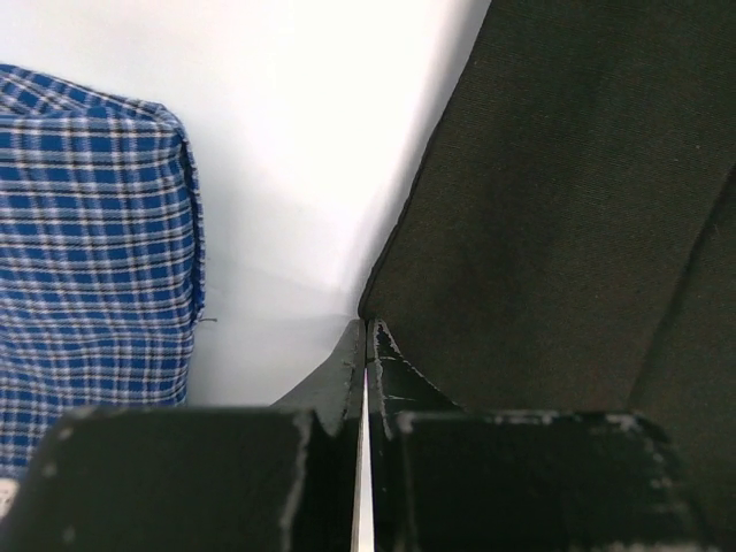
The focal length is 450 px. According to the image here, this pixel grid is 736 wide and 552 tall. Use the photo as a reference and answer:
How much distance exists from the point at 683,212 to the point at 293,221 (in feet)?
0.39

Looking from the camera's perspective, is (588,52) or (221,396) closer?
(588,52)

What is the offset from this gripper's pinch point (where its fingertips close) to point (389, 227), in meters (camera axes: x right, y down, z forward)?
(0.007, -0.034, -0.009)

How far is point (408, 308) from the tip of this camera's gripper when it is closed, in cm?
1.6

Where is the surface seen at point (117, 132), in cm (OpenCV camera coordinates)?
(-5.8, -3.4, 10.2)

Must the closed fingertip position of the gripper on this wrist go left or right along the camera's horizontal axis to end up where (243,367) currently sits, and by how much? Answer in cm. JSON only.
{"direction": "left", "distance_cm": 4.4}

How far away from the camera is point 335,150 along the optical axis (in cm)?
13.2

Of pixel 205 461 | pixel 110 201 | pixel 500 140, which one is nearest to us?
pixel 205 461

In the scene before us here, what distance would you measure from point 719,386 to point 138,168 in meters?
0.20

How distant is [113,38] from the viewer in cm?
12.1

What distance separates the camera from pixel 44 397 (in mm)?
143

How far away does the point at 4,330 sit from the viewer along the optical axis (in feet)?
0.43

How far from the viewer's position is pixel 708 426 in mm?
164

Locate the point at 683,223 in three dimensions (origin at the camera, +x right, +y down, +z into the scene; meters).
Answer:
(0.095, -0.017, 0.136)

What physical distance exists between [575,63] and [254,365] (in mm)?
137

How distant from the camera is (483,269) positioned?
0.468 feet

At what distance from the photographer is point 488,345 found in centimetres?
15.3

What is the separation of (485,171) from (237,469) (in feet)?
0.39

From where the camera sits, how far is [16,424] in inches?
5.66

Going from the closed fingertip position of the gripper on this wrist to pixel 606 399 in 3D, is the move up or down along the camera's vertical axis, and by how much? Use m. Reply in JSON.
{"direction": "down", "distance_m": 0.025}

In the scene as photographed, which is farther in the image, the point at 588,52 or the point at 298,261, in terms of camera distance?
the point at 298,261

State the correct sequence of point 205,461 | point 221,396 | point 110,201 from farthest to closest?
point 221,396
point 110,201
point 205,461

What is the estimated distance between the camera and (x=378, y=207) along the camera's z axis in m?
0.14

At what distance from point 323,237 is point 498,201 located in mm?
55

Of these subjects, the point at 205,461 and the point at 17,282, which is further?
the point at 17,282

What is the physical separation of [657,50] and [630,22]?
0.01m

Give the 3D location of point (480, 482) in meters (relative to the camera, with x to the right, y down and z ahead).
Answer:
(0.008, 0.014, 0.031)
